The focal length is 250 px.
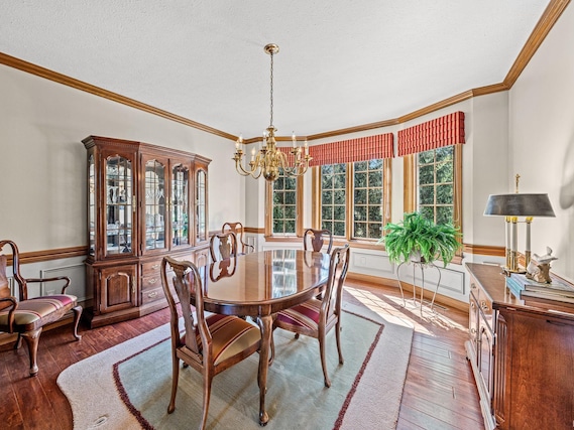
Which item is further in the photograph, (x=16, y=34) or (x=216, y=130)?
(x=216, y=130)

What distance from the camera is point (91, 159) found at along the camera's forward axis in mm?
2824

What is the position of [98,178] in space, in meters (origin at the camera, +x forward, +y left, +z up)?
(2.77, 2.14, 0.41)

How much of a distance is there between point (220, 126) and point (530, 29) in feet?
13.0

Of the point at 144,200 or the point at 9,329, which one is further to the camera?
the point at 144,200

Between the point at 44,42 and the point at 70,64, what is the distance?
347mm

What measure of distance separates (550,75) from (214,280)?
313 cm

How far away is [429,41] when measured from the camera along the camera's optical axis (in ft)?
7.46

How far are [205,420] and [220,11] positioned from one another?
2.74 meters

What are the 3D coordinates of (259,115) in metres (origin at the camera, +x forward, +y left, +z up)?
(4.00, 0.44, 1.57)

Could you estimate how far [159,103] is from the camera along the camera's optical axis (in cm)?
347

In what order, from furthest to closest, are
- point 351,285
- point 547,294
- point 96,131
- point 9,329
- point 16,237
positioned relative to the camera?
point 351,285
point 96,131
point 16,237
point 9,329
point 547,294

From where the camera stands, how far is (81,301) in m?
2.92

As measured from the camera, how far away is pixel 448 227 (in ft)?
10.4

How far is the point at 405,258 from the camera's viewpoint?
3259mm

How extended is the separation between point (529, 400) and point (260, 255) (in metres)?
2.35

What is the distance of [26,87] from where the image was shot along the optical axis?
250cm

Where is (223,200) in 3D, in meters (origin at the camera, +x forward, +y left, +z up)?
(4.95, 1.26, 0.28)

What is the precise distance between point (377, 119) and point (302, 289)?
3456 millimetres

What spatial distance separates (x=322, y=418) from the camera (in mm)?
1654

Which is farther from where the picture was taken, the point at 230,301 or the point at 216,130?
the point at 216,130

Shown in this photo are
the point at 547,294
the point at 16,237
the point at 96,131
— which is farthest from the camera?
the point at 96,131

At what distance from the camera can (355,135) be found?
4661 mm
